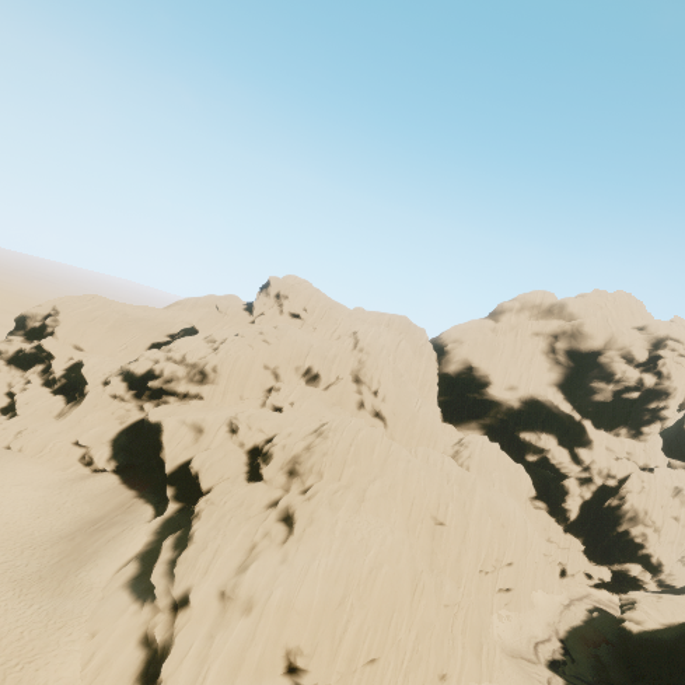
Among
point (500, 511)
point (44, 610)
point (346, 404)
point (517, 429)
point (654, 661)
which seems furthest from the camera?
point (517, 429)

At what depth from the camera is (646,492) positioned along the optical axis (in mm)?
54947

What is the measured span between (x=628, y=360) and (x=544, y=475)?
69.4 ft

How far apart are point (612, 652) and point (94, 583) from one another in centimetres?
4555

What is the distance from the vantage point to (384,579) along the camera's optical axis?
25.9 m

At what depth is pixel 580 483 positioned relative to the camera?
5827 cm

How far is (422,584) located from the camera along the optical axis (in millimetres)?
27979

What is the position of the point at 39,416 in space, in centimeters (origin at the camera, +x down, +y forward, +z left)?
(847, 5277, 3336)

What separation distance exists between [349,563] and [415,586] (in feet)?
16.3

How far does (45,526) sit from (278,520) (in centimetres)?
1834

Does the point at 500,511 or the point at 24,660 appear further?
the point at 500,511

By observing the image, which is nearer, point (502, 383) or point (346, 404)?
point (346, 404)

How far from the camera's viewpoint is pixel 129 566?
2990 cm

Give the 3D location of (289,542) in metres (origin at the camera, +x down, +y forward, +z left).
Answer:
(12.17, 26.98, 3.12)

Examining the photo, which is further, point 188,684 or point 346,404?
point 346,404

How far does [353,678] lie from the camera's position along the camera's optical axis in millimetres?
23623

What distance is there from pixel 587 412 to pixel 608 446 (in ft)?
17.7

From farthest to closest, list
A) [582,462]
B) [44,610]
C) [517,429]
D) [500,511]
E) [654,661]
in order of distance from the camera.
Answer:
[517,429]
[582,462]
[500,511]
[654,661]
[44,610]

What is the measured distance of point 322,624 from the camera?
78.7 feet

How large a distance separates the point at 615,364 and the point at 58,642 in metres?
68.4

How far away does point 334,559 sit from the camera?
26.1 meters

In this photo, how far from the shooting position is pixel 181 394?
5046cm

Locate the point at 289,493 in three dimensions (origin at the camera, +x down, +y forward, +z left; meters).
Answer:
(10.82, 31.82, 3.66)
